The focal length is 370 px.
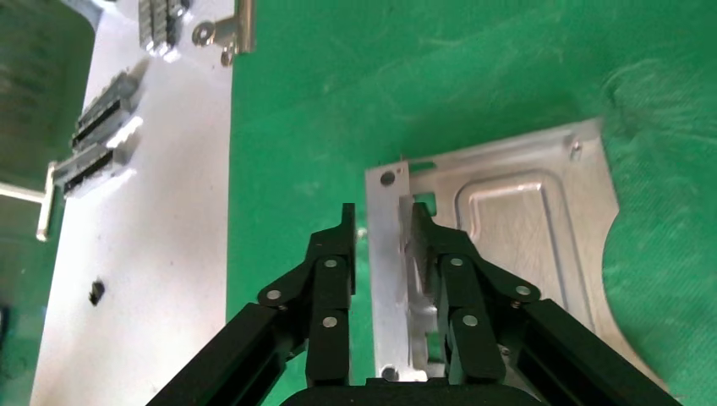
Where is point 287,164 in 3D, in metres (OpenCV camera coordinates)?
(-0.050, -0.030, 0.256)

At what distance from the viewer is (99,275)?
0.518 metres

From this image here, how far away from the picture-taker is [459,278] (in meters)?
0.111

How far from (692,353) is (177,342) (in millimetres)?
441

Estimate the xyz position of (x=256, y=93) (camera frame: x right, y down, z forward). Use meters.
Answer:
(-0.081, -0.090, 0.289)

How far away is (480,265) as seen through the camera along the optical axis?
0.120m

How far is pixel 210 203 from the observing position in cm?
44.6

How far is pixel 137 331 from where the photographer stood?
449 mm

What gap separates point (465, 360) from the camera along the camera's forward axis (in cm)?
8.3

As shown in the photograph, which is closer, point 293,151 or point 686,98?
point 686,98

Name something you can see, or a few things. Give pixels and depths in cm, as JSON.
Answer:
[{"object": "bracket", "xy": [524, 229], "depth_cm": 17.8}]

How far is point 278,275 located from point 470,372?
172 millimetres

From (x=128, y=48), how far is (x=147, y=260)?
0.416 meters

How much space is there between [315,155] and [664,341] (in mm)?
202

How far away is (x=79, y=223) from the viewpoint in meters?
0.578

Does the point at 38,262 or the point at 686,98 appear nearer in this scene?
the point at 686,98

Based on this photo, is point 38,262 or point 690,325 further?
point 38,262

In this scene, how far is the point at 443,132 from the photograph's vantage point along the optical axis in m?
0.211
